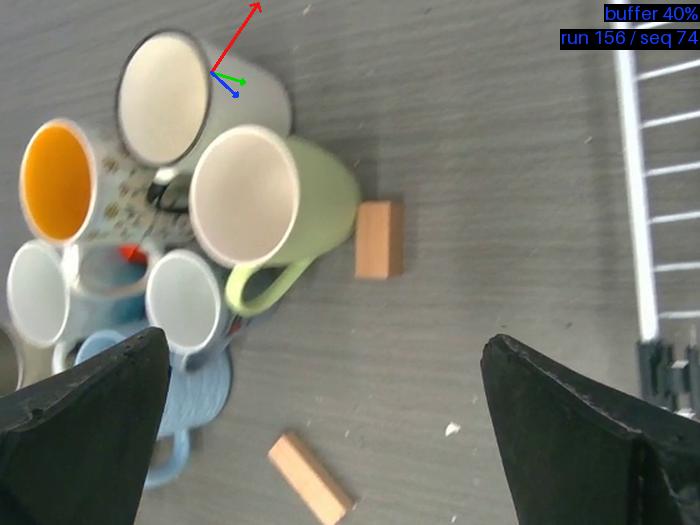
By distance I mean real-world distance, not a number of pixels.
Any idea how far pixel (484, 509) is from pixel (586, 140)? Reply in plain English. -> The segment joining pixel (484, 509) and pixel (586, 140) has a length of 24.3 centimetres.
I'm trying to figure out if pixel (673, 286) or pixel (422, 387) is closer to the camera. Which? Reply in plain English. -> Depth-wise, of pixel (673, 286) and pixel (422, 387), the nearer is pixel (673, 286).
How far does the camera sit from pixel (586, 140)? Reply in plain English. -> In camera coordinates, pixel (586, 140) has a depth of 31.9 centimetres.
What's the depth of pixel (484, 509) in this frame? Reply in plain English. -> The range from the camera to pixel (484, 509) is 35.4 centimetres.
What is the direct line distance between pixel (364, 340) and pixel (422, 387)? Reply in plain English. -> The distance of pixel (364, 340) from pixel (422, 387) is about 5.4 centimetres.
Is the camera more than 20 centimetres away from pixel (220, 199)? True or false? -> true
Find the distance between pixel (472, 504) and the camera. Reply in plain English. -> The distance between the lens and pixel (472, 504) is 35.8 centimetres.
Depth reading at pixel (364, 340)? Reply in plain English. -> Pixel (364, 340) lies at roughly 39.2 centimetres from the camera.
